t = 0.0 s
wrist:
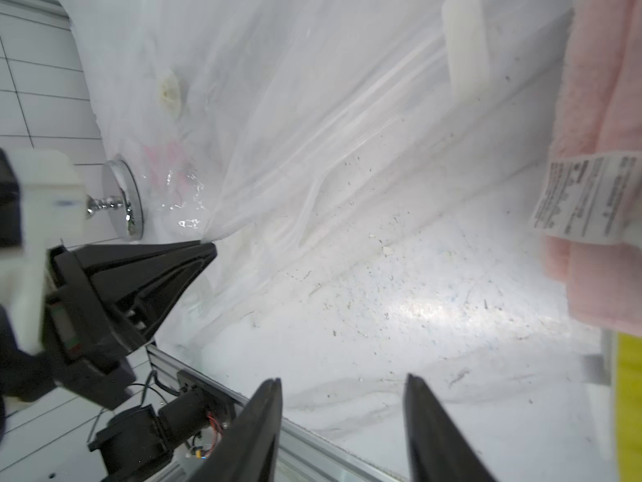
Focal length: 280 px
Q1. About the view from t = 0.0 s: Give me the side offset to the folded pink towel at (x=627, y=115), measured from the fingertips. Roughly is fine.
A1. 9 centimeters right.

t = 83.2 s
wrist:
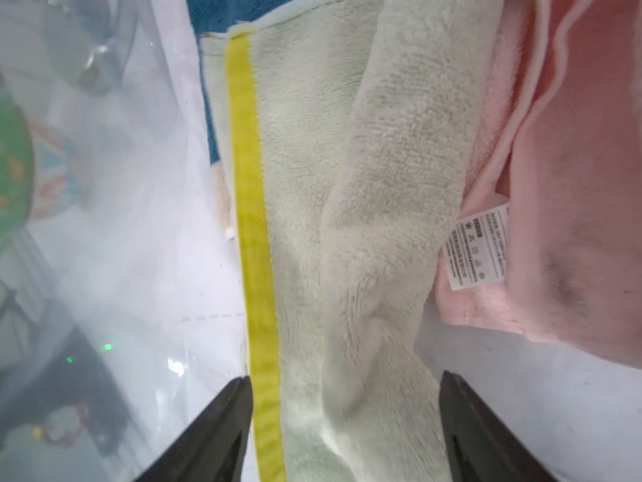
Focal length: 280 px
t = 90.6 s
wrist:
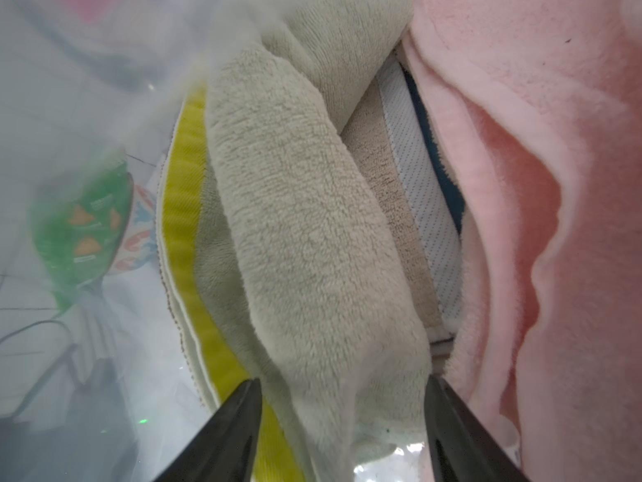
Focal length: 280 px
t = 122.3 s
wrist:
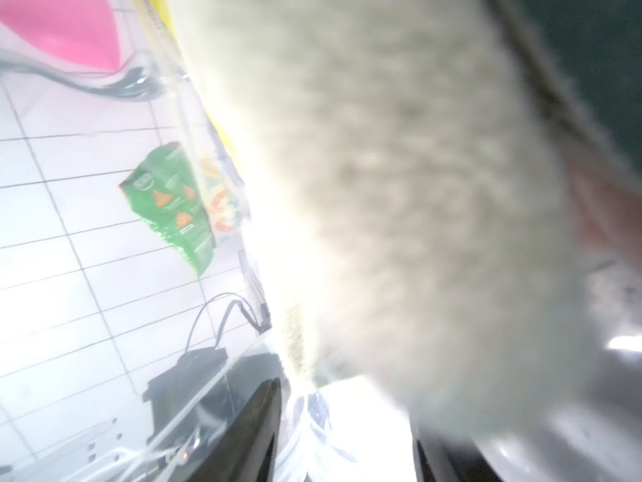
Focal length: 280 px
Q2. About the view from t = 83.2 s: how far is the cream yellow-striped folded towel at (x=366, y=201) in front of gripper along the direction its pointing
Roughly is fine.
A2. 5 centimeters.

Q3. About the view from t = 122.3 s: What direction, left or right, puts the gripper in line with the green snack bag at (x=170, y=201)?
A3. Left.

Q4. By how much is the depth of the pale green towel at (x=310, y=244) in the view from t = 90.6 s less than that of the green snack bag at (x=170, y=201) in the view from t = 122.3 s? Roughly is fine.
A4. 21 centimeters.

